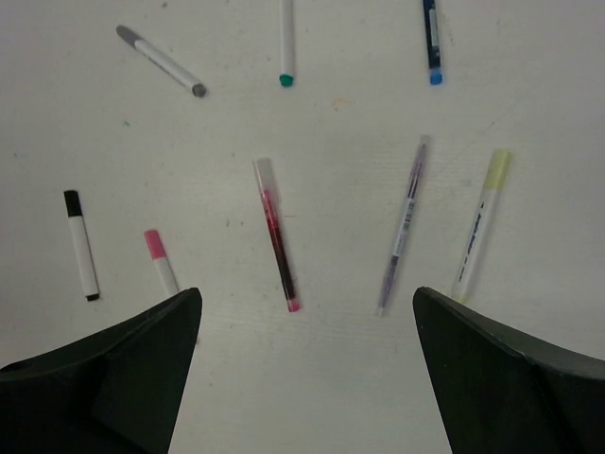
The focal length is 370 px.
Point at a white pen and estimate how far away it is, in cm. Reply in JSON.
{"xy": [139, 43], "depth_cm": 37.6}
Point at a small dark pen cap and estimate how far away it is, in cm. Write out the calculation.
Location: (72, 199)
Edge pixels: (70, 190), (75, 215)
Apparent size = √((75 - 70)² + (215 - 190)²) = 25 px
True size ≈ 2.8 cm
Distance = focal length · true size / apparent size = 370 · 2.8 / 25 = 41.4 cm
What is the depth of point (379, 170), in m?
0.318
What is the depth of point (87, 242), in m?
0.403
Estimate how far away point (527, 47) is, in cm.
28.6
